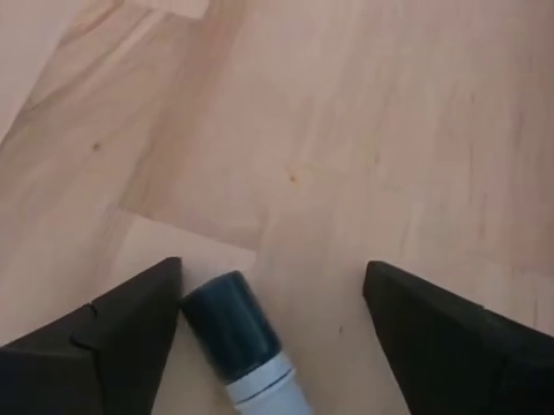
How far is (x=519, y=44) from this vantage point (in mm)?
136

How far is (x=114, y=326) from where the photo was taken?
2.51 inches

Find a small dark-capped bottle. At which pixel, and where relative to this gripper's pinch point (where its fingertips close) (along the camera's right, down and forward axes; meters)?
(231, 323), offset (-0.013, 0.009, -0.020)

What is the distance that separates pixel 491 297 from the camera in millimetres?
110

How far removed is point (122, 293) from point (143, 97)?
66 mm

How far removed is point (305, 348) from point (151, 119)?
0.08 meters

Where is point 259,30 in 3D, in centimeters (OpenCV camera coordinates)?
(-0.6, -6.0, 12.7)

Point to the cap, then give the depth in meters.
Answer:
[221,296], 0.091 meters

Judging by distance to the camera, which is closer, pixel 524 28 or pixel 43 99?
pixel 43 99

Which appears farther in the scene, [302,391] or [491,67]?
[491,67]

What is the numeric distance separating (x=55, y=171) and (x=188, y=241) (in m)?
0.05

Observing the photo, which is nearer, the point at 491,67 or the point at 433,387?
the point at 433,387

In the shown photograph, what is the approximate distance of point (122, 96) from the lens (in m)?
0.12

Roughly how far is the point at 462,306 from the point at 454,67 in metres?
0.09

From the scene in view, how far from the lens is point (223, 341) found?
0.09 meters

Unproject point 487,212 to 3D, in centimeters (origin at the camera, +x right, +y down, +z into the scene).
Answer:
(6.2, 0.2, 11.7)

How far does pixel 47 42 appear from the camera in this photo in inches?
4.66

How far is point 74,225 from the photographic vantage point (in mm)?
103

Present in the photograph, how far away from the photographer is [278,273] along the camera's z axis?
0.344 feet
